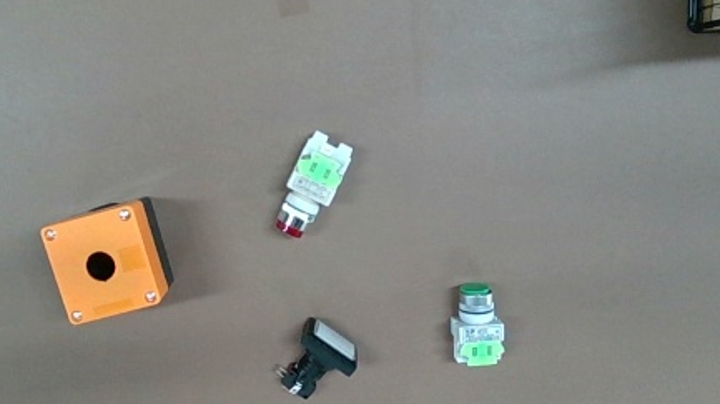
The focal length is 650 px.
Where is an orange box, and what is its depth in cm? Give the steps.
Location: (108, 260)
Opposite edges: (93, 209), (123, 312)
Apparent size = √((123 − 93)² + (312 − 209)²) = 107 px
Real size ≈ 7.9 cm
Depth = focal length × real size ÷ apparent size = 650 × 7.9 ÷ 107 = 48.0 cm
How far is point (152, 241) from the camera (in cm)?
49.5
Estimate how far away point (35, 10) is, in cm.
50.3
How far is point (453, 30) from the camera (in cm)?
50.9
